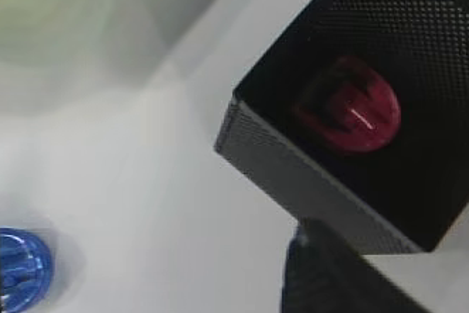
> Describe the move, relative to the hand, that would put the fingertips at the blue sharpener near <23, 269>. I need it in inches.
1.8 inches left, 4.5 inches down, 5.4 inches forward
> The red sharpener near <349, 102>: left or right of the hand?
Right
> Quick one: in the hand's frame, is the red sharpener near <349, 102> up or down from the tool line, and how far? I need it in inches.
2.0 inches down
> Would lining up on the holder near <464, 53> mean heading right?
Yep
